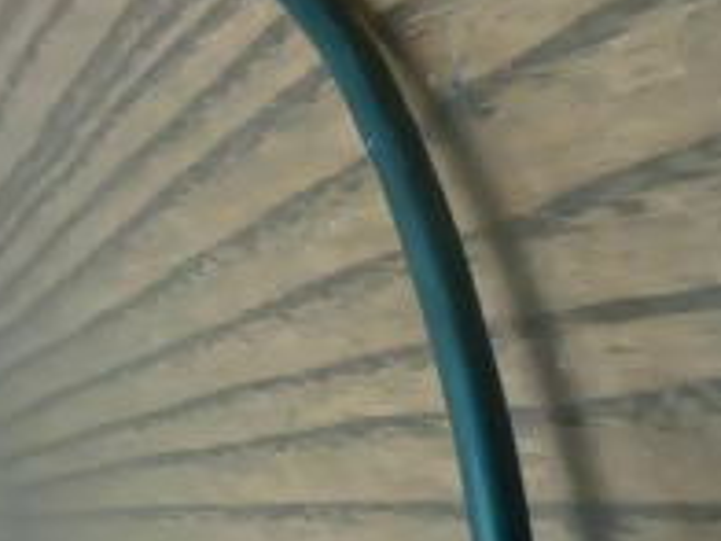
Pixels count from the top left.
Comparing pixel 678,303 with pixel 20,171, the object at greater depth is pixel 20,171.
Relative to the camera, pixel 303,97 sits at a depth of 116 millimeters.
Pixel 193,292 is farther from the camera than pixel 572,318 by 62 millimeters.
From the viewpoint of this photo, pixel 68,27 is 170 millimeters away.
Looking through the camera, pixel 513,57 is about 87 millimeters away.
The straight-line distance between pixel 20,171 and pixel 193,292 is 66 millimeters.
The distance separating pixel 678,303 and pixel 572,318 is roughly 11 millimeters.
